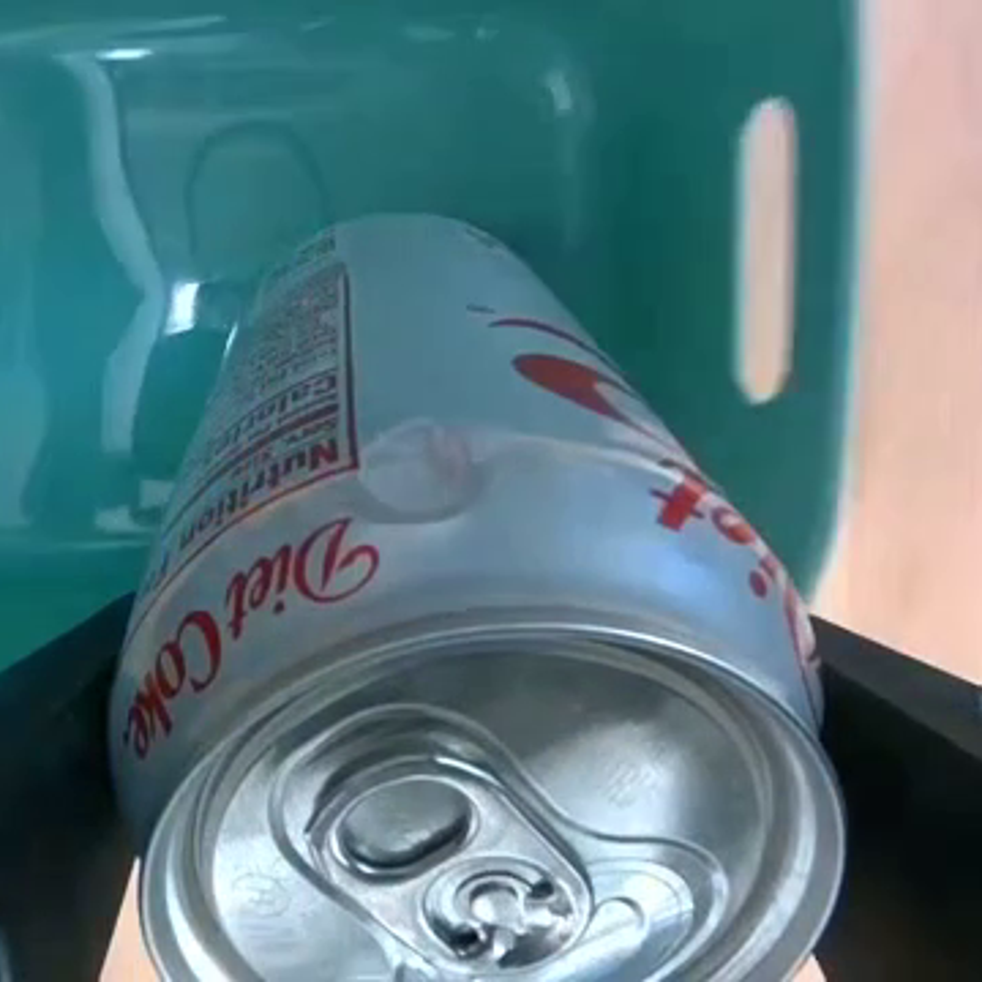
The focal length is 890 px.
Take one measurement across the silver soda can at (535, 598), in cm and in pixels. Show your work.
Actual size ≈ 5.6 cm
Endpoints: (140, 598), (797, 598)
Size in the image = 797 − 140 = 657 px
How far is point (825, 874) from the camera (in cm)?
7.3
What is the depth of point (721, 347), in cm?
16.9
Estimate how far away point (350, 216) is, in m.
0.165
